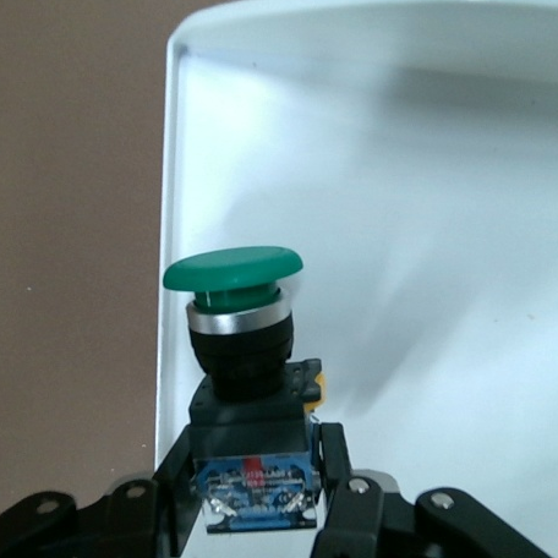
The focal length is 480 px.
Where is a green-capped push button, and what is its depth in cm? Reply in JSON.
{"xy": [231, 279], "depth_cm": 12.1}
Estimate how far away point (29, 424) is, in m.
0.263
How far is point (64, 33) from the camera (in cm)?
22.4
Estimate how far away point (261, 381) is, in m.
0.127
